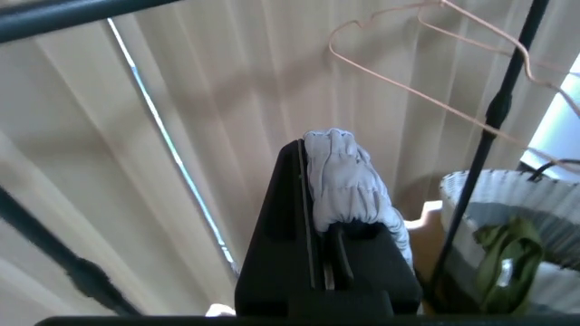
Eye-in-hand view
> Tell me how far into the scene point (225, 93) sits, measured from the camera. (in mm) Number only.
593
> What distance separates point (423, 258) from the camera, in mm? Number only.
1108
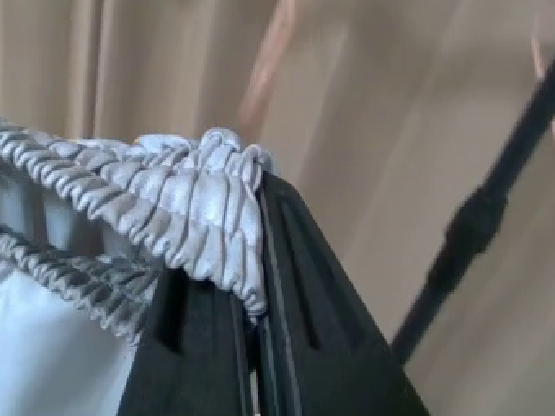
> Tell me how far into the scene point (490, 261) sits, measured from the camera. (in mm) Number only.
729
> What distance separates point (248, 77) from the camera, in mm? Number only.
704
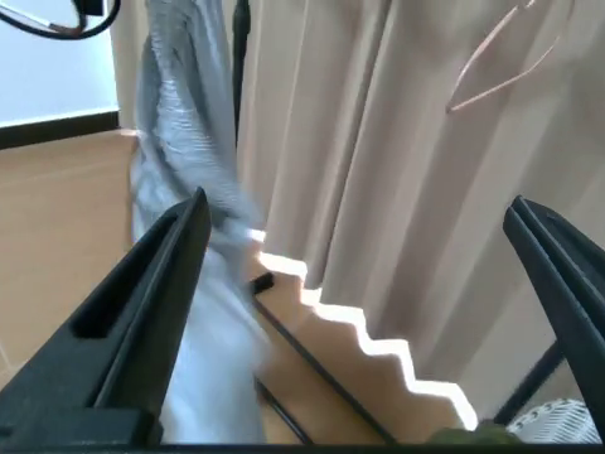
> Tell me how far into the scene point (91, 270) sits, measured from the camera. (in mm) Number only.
1295
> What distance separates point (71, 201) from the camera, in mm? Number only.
1544
